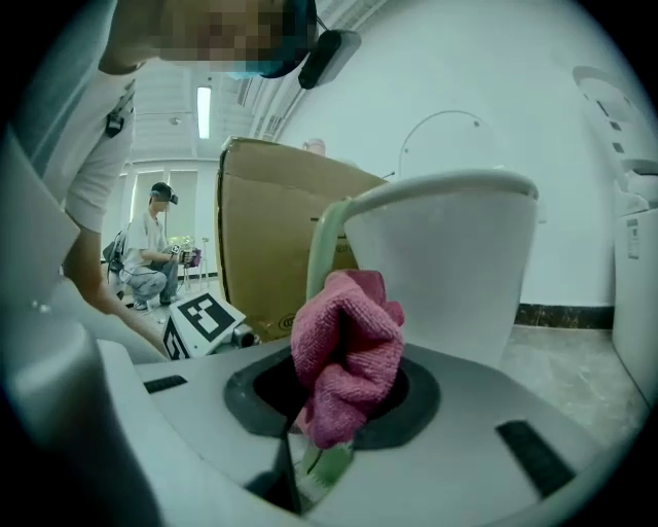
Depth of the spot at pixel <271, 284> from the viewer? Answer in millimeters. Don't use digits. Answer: Three hundred sixty-one millimetres
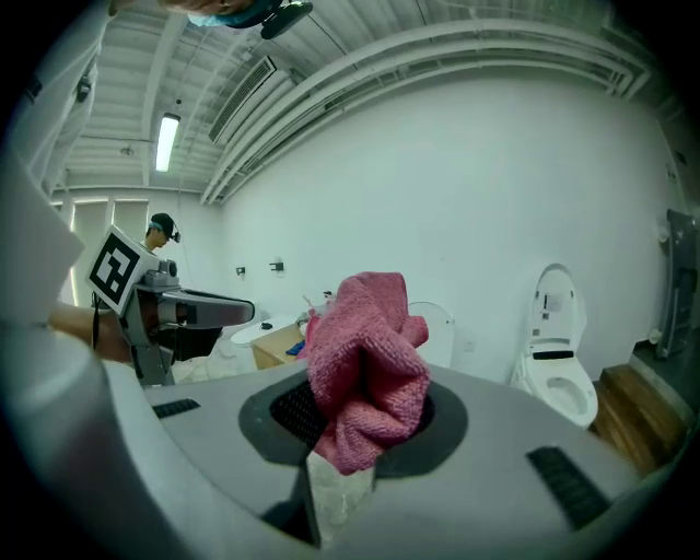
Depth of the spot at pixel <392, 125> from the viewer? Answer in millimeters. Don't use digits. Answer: One thousand sixty-four millimetres
